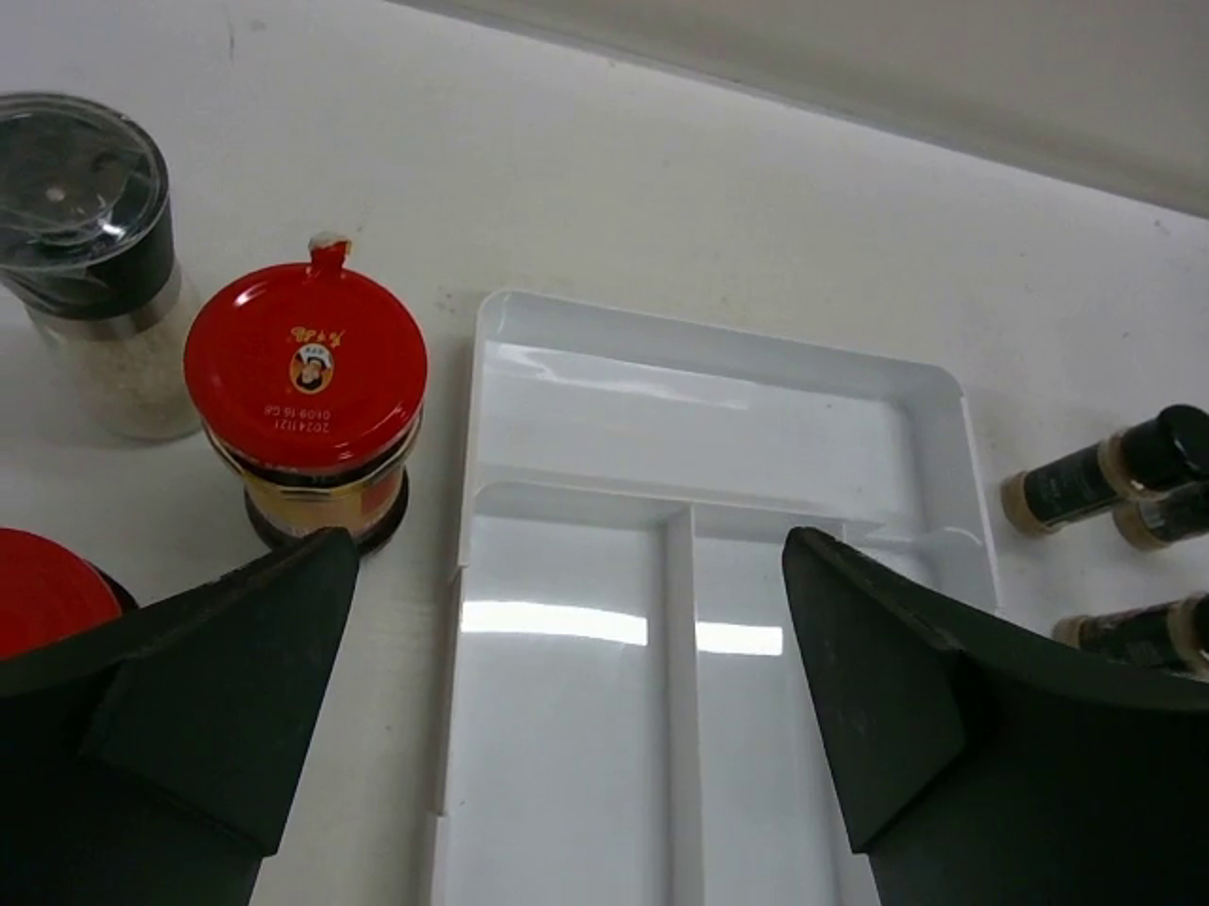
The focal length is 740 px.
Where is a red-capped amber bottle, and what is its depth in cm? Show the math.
Pixel: (316, 404)
Edge pixels: (222, 458), (426, 352)
Size in the image = √((426 - 222)² + (458 - 352)²) = 230 px
Physical size ≈ 6.4 cm
Distance from the camera = focal length · physical size / size in the image = 740 · 6.4 / 230 = 20.6 cm
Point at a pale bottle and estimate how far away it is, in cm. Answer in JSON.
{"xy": [85, 248], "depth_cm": 20.7}
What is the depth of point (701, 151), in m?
0.472
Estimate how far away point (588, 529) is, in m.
0.354
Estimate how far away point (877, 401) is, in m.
0.434
